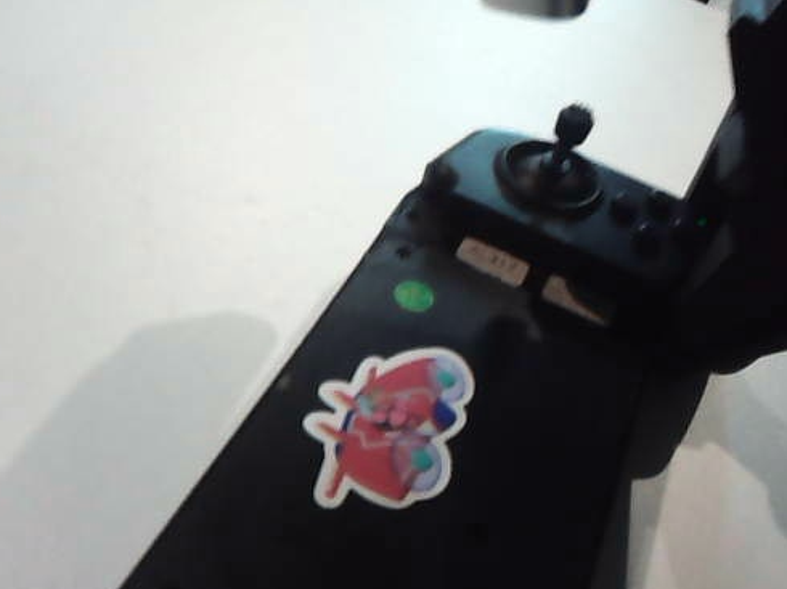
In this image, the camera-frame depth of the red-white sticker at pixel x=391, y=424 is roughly 159 millimeters.
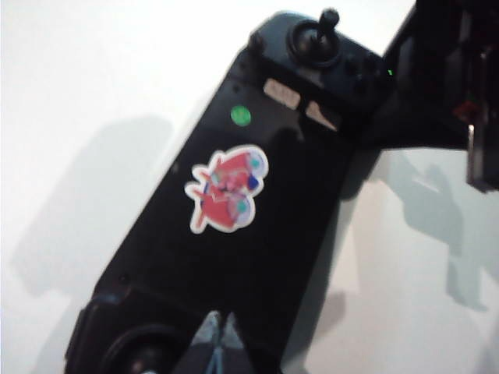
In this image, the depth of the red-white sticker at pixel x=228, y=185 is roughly 163 millimeters.
